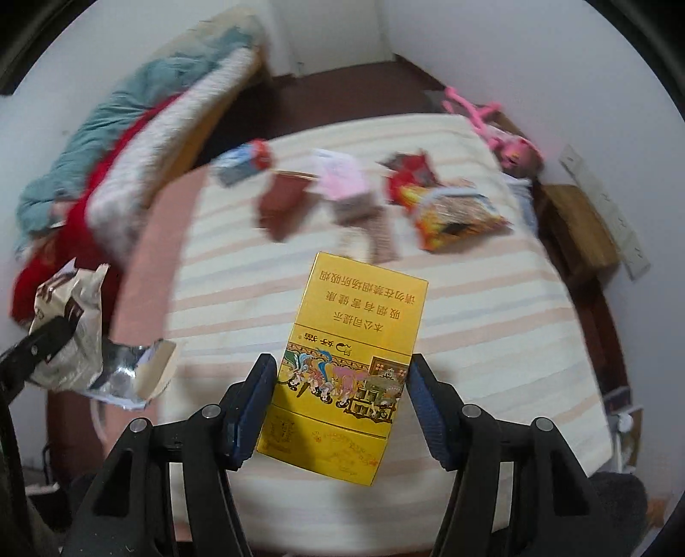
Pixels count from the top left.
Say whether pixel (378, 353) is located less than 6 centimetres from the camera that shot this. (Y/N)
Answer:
N.
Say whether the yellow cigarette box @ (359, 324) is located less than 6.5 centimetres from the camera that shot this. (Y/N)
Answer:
N.
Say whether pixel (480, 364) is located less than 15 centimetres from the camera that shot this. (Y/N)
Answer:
N.
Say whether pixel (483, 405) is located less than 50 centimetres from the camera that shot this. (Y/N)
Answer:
Y.
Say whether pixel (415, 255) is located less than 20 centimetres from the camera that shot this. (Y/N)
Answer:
N.
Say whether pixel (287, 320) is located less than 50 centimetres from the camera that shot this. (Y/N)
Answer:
Y.
